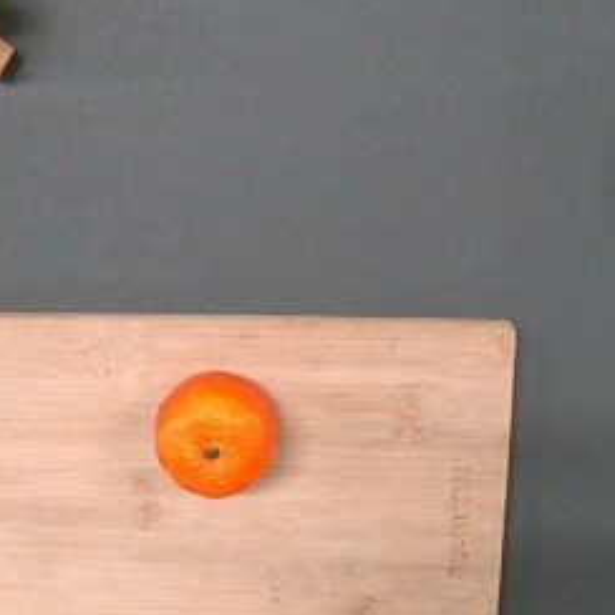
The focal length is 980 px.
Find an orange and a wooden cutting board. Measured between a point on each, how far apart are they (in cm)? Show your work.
Orange: at (215, 437), depth ≈ 51.6 cm
Wooden cutting board: at (333, 580), depth ≈ 59.1 cm
Gap across the image ≈ 11.3 cm
Depth gap = 59.1 − 51.6 = 7.5 cm
Total distance = √(gap across the image² + depth gap²) = √(11.3² + 7.5²) = 13.6 cm
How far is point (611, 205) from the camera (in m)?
0.543
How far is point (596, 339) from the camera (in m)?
0.560
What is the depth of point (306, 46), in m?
0.533
